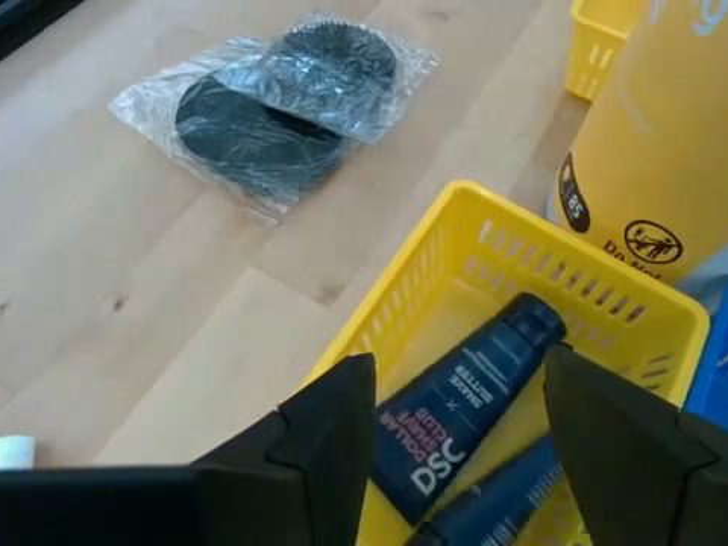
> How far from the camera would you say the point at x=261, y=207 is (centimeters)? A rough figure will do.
The camera is 27 centimeters from the point at x=261, y=207.
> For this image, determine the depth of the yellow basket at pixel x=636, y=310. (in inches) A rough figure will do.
7 inches from the camera.
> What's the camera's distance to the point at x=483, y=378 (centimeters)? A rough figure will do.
Approximately 20 centimeters.
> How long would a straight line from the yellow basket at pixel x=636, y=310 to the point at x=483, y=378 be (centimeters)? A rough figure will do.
7 centimeters or so.
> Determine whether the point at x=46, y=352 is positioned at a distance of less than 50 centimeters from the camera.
Yes.
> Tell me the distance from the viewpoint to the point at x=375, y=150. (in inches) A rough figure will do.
11 inches, roughly.
